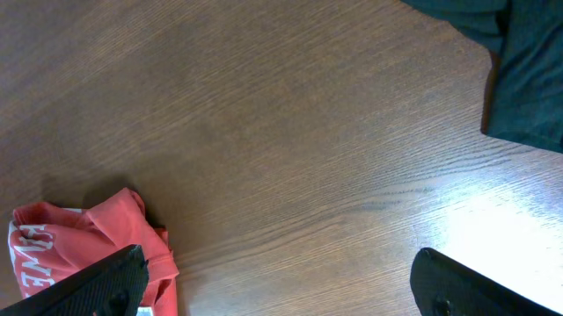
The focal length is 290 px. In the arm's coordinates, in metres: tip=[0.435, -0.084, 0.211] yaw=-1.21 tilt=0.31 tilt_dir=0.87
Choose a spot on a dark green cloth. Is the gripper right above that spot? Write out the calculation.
Dark green cloth: at (515, 26)
Spot straight below the gripper: (311, 157)
Error right in the picture ≈ 0.171 m
Error up in the picture ≈ 0.122 m
Picture right, in the arm's axes = (cos(yaw), sin(yaw)) = (cos(-1.21), sin(-1.21)) = (0.353, -0.936)
Picture up, in the arm's axes = (-sin(yaw), cos(yaw)) = (0.936, 0.353)
Move = error right × picture right + error up × picture up = 0.171 × (0.353, -0.936) + 0.122 × (0.936, 0.353) = (0.175, -0.117) m
Target = tip + move = (0.435, -0.084) + (0.175, -0.117) = (0.610, -0.201) m
Distance to move = √(0.175² + (-0.117)²) = 0.211 m
Lined up (within 0.02 m)? 0.211 ≥ 0.02, so no
